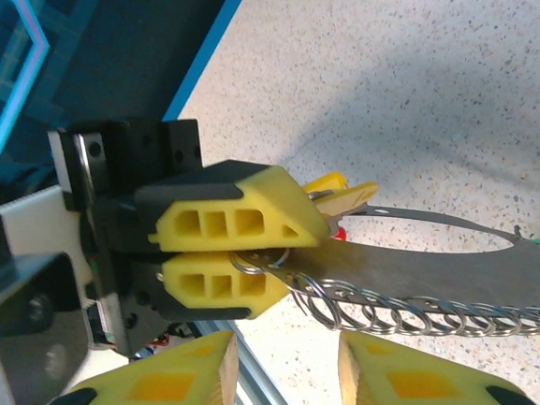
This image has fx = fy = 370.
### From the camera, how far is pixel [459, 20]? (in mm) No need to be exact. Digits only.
336

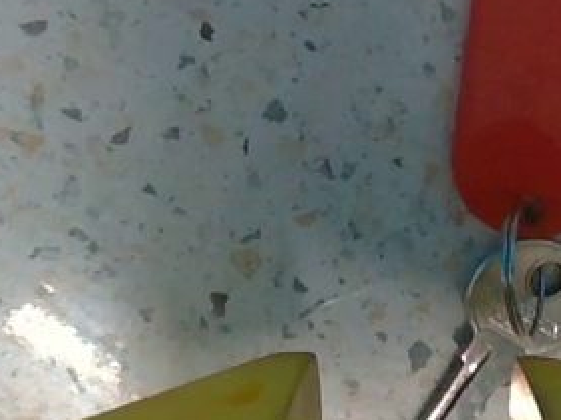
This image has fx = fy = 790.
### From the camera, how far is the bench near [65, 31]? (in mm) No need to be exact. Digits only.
97

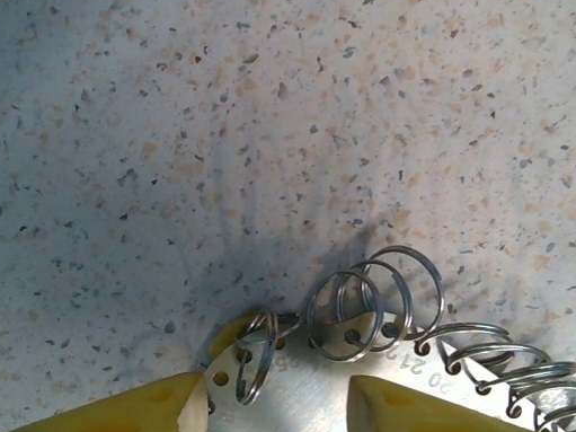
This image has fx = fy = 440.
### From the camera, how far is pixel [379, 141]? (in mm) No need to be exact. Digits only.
116

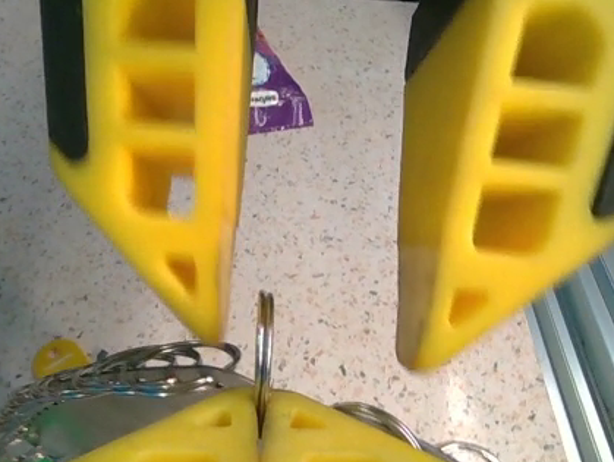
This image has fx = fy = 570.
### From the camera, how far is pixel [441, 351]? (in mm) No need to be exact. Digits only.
88

